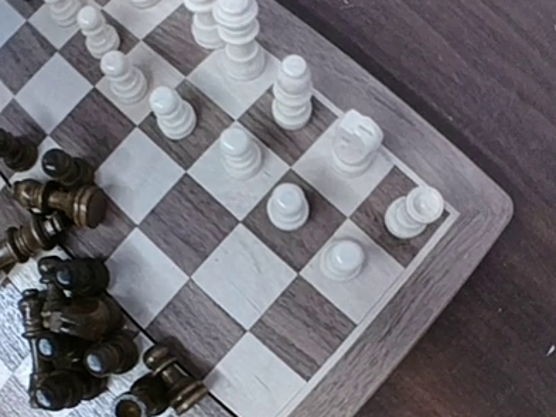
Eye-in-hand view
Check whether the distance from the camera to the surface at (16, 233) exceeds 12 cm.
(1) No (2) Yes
(2) Yes
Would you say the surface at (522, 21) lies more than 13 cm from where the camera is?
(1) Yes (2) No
(1) Yes
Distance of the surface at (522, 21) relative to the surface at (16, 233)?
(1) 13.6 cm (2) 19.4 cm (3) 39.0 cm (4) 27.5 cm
(4) 27.5 cm
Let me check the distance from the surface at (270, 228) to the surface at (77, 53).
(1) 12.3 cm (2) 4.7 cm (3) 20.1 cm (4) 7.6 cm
(1) 12.3 cm
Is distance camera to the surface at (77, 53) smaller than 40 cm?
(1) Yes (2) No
(1) Yes
